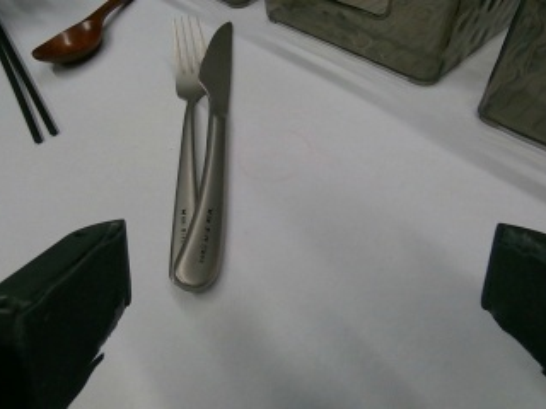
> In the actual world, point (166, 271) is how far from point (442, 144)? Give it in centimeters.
14.9 centimeters
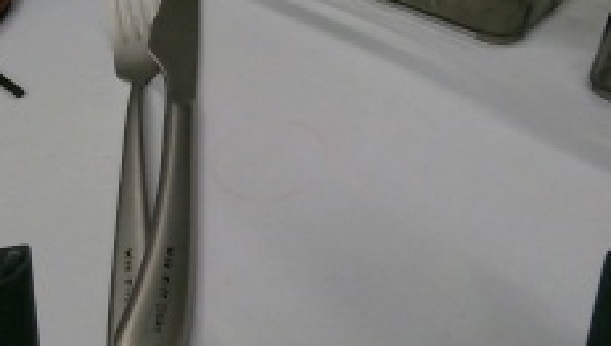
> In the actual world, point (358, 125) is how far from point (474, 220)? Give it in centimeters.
5.4 centimeters
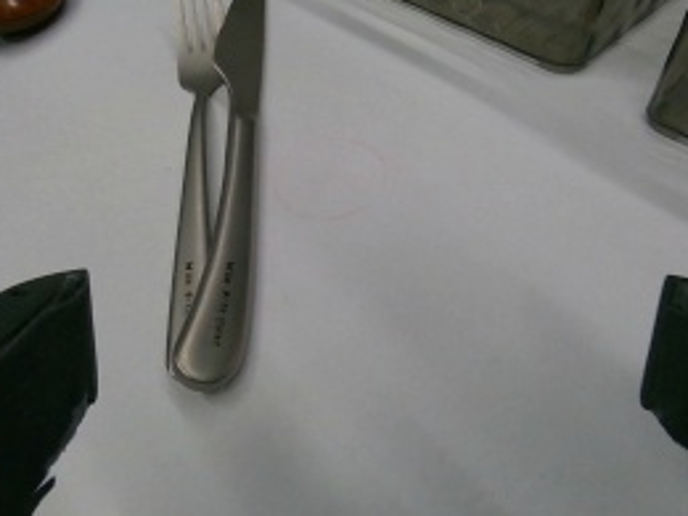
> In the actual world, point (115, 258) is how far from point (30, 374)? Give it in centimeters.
12.4 centimeters
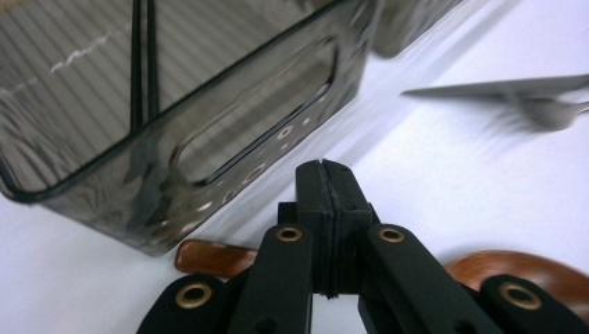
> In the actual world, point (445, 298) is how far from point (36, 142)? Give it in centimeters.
22.0 centimeters
